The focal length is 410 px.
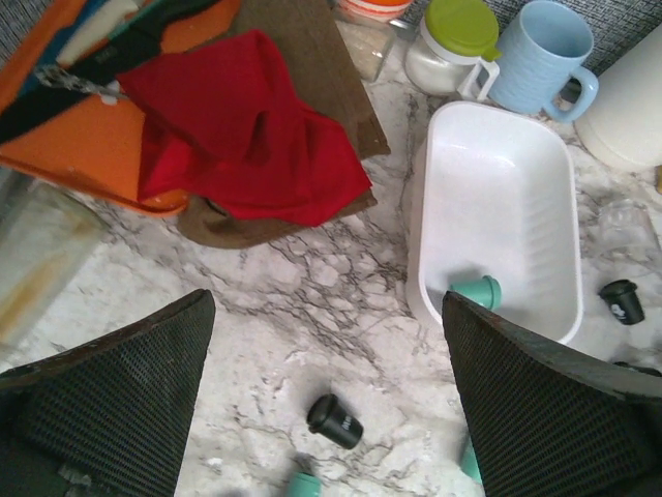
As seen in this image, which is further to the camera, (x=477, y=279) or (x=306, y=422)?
(x=477, y=279)

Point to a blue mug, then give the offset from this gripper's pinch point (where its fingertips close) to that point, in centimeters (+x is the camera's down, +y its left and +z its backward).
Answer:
[538, 57], offset (-22.7, -23.3, -28.7)

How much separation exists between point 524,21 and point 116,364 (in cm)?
54.9

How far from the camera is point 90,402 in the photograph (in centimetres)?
7.4

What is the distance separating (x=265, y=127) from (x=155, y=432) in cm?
22.0

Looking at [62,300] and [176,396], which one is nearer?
[176,396]

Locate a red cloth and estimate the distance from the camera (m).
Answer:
[249,128], 0.272 m

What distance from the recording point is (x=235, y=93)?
27.4 cm

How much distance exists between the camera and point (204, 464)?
0.33 m

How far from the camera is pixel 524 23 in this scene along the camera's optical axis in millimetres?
467

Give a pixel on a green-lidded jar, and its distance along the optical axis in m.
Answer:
(455,42), 0.425 m

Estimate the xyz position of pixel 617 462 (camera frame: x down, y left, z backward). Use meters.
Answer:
(0.033, -0.044, -0.062)

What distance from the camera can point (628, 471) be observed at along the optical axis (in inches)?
2.39

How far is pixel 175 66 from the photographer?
35.5cm

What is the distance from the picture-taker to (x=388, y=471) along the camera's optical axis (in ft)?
1.18

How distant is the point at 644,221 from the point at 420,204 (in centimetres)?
27.2

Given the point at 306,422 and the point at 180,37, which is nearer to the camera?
the point at 306,422

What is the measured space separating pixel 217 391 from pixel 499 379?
0.30 m

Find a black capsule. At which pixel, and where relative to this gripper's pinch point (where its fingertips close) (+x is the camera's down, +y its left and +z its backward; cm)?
(333, 420), offset (12.2, -0.9, -18.2)

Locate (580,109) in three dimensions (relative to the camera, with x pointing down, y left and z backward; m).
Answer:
(-0.161, -0.287, -0.459)

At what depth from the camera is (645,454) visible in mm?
57

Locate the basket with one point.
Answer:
(429, 238)
